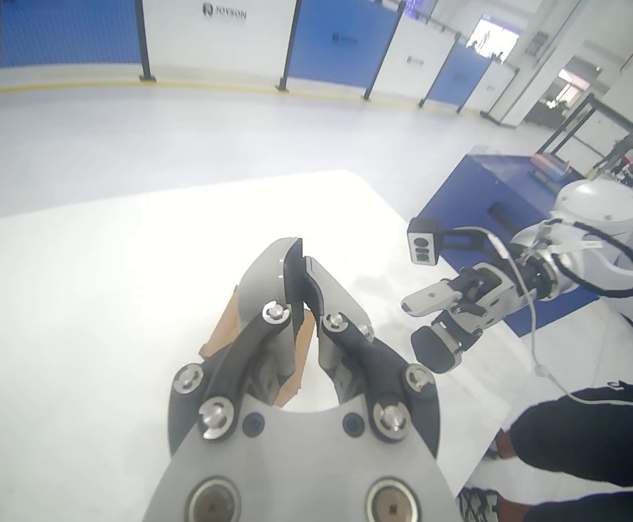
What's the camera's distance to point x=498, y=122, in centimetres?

439.9 centimetres

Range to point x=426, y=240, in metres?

0.299 metres

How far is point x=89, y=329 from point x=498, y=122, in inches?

252.8 inches

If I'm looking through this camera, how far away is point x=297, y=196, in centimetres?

51.3 centimetres

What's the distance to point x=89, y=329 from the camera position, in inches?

10.2 inches

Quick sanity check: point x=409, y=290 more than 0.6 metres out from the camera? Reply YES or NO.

NO

